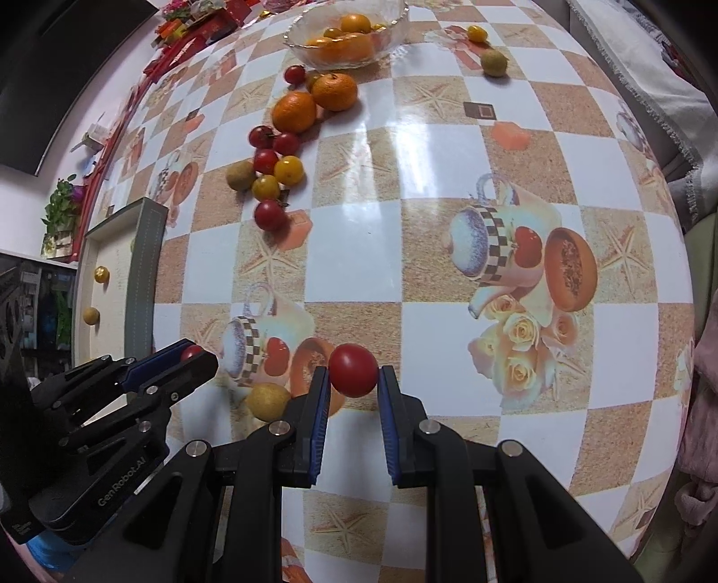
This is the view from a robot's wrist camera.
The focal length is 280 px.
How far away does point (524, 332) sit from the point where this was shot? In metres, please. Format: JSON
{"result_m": 0.137}
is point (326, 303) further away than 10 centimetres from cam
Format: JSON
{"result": true}
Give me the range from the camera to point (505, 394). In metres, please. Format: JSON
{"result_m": 0.136}
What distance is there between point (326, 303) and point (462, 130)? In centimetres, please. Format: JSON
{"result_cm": 15.9}
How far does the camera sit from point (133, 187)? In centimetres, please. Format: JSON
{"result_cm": 28.0}
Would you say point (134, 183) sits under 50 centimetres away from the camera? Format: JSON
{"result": true}
